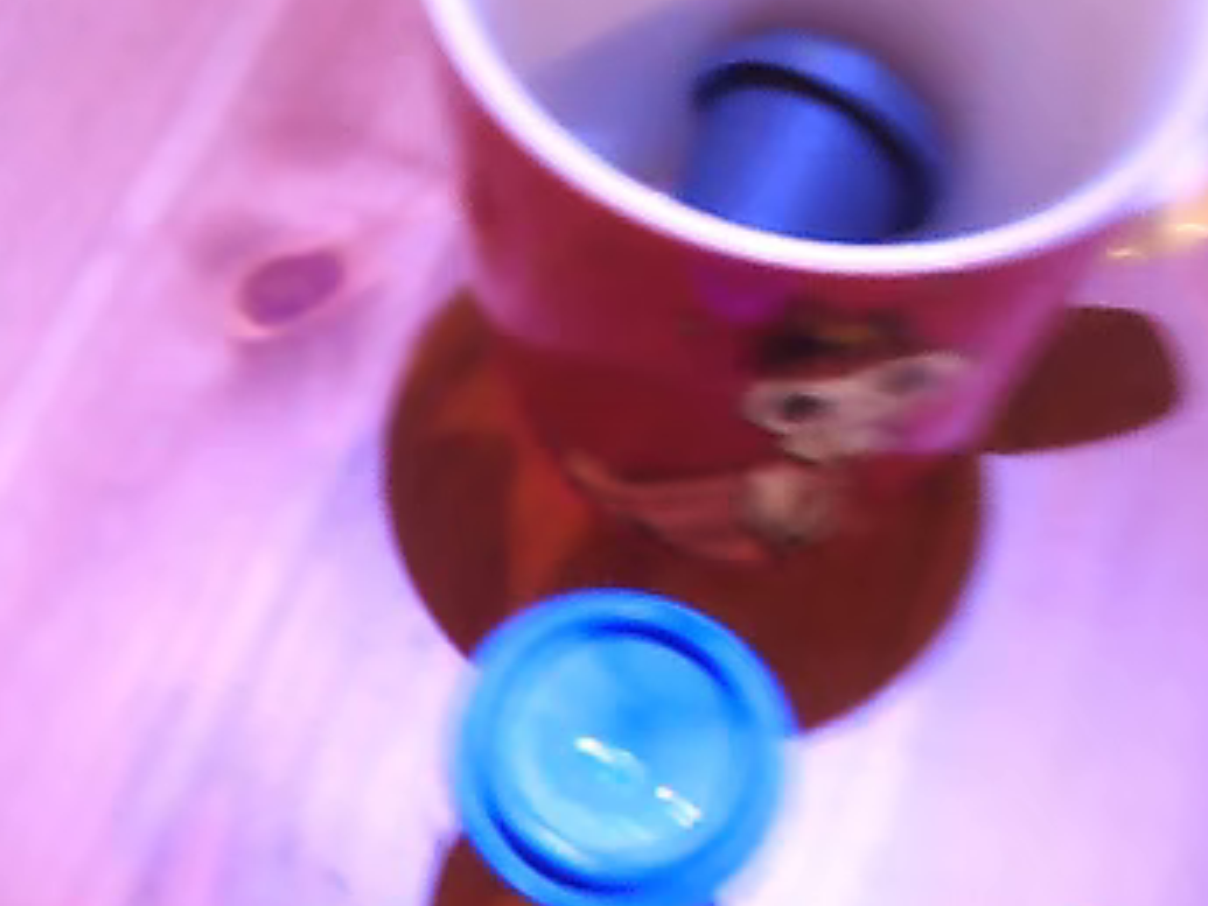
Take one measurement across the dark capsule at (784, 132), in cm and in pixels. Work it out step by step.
True span: about 3.2 cm
Edge pixels: (695, 118), (940, 159)
Span in the image = sqrt((940 - 695)^2 + (159 - 118)^2) = 248 px
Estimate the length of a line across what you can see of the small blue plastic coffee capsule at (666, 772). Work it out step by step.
True span: about 3.2 cm
Edge pixels: (461, 721), (777, 800)
Span in the image = sqrt((777 - 461)^2 + (800 - 721)^2) = 326 px
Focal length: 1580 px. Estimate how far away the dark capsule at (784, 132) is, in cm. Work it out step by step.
Depth = focal length * true span / span in the image = 1580 * 3.2 / 248 = 20.4 cm
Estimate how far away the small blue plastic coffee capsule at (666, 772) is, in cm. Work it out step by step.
Depth = focal length * true span / span in the image = 1580 * 3.2 / 326 = 15.5 cm
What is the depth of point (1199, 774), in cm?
20.7
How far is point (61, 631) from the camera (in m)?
0.206
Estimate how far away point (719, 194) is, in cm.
19.3
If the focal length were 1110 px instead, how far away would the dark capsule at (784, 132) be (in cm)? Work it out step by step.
Depth = focal length * true span / span in the image = 1110 * 3.2 / 248 = 14.3 cm
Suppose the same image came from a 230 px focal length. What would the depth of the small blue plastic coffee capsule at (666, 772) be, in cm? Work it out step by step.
Depth = focal length * true span / span in the image = 230 * 3.2 / 326 = 2.3 cm
